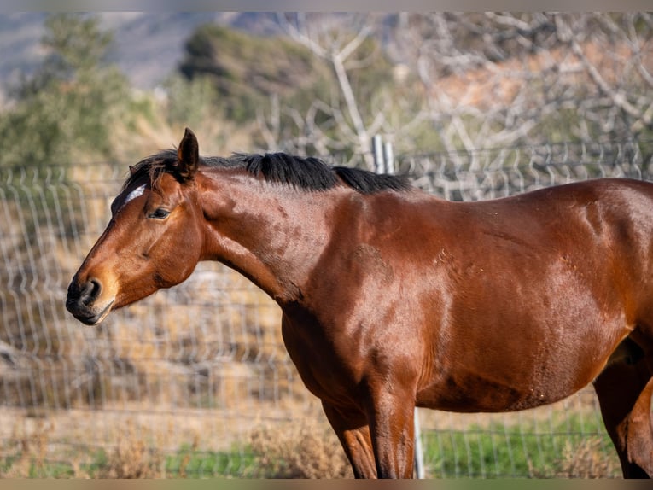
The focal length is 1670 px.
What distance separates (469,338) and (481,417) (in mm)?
6592

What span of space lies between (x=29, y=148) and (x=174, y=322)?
418 inches

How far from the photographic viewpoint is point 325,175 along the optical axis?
798 cm

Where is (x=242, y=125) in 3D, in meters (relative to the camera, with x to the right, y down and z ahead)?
(-2.02, -2.90, 40.37)

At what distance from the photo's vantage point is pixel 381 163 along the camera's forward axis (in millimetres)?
11359

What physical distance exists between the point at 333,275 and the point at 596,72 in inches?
540

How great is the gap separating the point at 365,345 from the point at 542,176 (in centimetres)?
931

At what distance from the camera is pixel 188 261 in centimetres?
751

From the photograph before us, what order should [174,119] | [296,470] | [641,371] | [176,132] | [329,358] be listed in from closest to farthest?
[329,358] → [641,371] → [296,470] → [176,132] → [174,119]

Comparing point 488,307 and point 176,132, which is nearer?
point 488,307

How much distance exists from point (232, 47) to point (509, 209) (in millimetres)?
52427

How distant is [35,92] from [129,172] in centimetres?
2404

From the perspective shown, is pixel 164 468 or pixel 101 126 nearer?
pixel 164 468

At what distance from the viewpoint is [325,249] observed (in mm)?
7762

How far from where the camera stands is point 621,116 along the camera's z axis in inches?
846

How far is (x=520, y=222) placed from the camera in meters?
8.20

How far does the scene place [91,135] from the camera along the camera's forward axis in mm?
29452

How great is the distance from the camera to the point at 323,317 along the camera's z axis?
7473 millimetres

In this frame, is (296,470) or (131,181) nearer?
(131,181)

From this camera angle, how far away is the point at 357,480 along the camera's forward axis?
21.1ft

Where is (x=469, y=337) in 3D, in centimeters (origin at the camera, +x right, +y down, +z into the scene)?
(67, 43, 777)

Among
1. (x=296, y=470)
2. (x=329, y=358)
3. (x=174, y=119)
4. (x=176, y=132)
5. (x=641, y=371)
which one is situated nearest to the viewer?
(x=329, y=358)

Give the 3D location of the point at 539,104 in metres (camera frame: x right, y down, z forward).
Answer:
(3.04, -2.01, 23.88)
